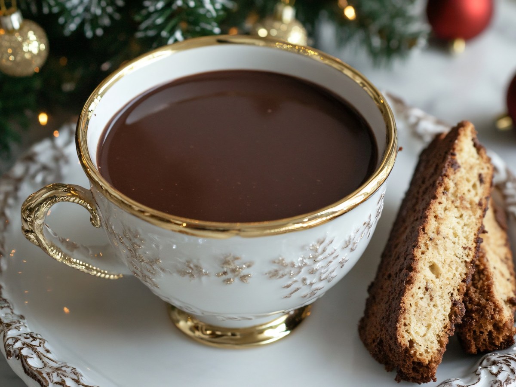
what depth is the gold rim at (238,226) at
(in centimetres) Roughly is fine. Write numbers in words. Twenty-four centimetres
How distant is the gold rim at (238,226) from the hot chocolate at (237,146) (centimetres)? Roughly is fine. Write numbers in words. Five centimetres
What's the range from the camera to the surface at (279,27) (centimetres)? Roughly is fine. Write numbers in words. Thirty-seven centimetres
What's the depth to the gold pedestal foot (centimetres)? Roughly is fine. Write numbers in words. Twenty-nine centimetres
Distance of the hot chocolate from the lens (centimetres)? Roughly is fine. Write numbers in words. Twenty-nine centimetres
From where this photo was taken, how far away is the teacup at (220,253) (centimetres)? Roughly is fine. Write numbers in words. Twenty-five centimetres
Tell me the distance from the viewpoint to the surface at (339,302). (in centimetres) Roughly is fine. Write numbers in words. Thirty centimetres
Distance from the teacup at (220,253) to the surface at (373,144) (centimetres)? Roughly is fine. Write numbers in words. Seven centimetres
